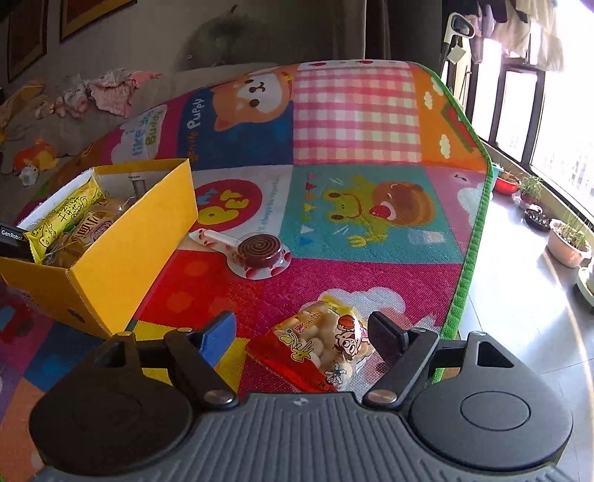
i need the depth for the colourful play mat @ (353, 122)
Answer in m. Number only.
0.390
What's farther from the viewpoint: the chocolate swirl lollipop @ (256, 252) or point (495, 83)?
point (495, 83)
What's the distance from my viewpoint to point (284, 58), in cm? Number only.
102.9
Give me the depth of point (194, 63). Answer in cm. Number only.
97.2
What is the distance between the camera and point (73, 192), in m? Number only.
0.230
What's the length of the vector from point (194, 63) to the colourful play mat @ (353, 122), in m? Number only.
1.028
